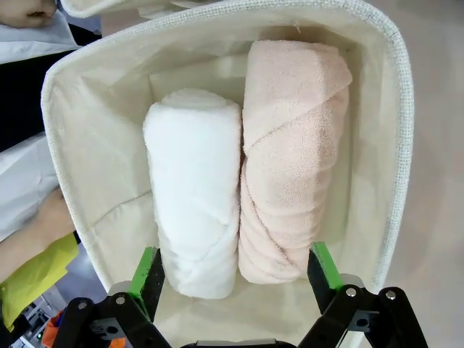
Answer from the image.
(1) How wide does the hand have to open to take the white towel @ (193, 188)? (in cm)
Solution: I'd put it at 6.9 centimeters.
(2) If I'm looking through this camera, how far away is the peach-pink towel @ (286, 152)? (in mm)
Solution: 178 millimeters.
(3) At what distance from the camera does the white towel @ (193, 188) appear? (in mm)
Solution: It's about 197 millimeters away.
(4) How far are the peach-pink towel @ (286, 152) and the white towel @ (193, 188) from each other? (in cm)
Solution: Straight line: 7.3 centimeters.
